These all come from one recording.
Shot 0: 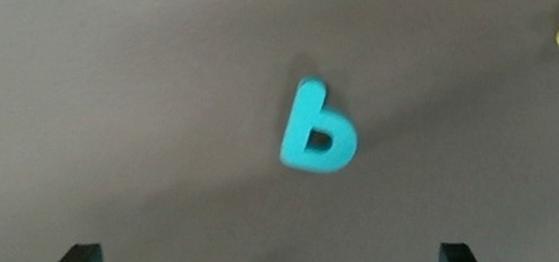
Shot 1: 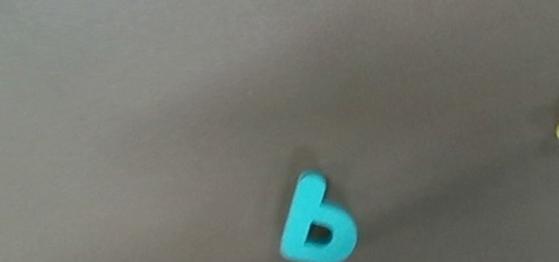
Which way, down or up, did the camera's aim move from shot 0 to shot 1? up
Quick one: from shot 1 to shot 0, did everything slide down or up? up
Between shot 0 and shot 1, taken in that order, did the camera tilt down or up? up
